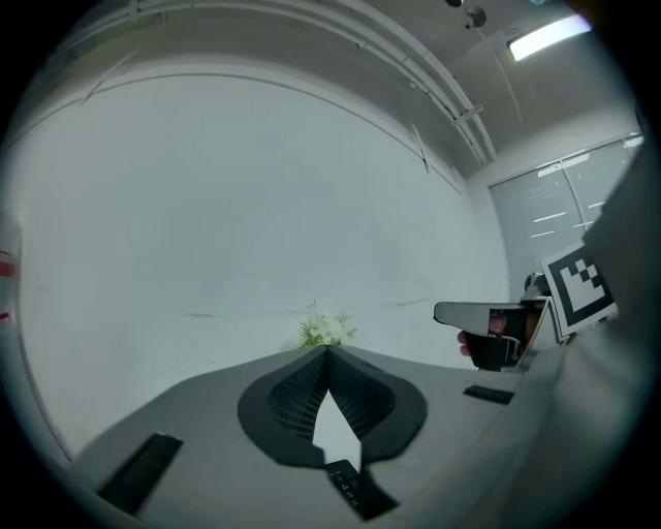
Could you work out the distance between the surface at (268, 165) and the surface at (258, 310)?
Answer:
21.4 inches
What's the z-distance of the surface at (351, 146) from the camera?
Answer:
30.5 inches
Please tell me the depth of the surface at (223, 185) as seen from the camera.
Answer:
17.7 inches
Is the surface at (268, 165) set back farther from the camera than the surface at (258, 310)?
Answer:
yes
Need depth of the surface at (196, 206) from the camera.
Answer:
15.8 inches
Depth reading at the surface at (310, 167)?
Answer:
24.5 inches
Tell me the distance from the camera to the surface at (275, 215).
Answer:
20.6 inches
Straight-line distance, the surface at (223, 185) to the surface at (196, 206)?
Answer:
4.6 inches
